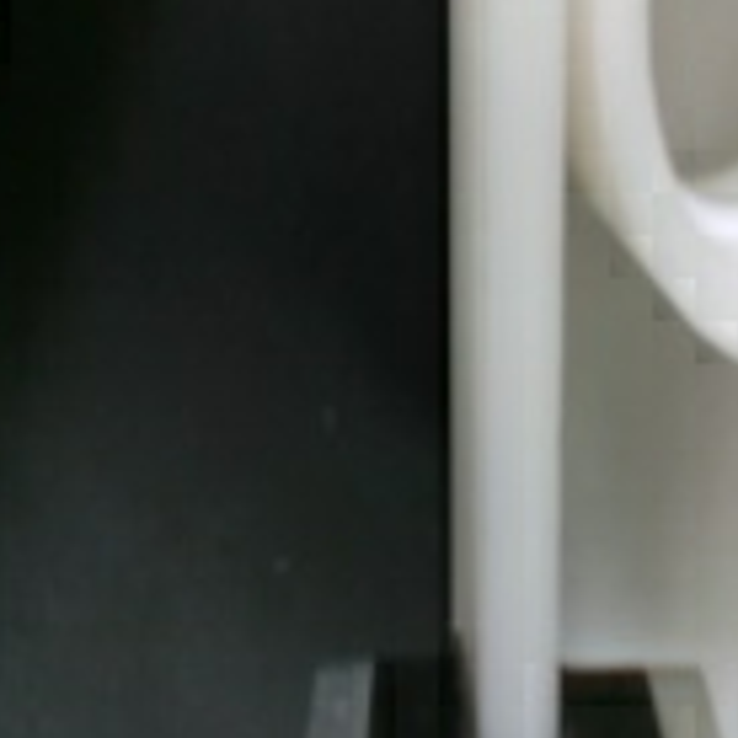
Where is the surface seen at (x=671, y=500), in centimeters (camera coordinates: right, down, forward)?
(4.5, 1.1, 12.4)

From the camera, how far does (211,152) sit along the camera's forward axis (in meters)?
0.107

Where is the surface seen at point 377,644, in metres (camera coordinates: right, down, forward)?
(0.001, 0.020, 0.113)

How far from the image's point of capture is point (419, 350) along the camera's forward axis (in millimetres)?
108

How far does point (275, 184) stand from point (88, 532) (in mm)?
35

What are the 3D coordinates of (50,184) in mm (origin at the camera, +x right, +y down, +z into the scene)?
(-39, -13, 109)

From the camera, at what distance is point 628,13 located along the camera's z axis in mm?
94

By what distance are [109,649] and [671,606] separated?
0.080 meters

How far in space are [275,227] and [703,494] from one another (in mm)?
67

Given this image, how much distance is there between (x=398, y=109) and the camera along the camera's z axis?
105 mm

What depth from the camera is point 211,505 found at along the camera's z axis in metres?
0.112

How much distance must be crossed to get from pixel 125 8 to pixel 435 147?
3.9 centimetres

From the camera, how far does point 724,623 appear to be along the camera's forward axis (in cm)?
12.6

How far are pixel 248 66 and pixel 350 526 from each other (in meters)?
0.035

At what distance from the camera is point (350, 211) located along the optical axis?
10.7 centimetres

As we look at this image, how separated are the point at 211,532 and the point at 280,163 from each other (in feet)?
0.093

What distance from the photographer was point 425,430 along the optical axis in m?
0.109

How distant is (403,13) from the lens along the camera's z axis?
0.342 feet
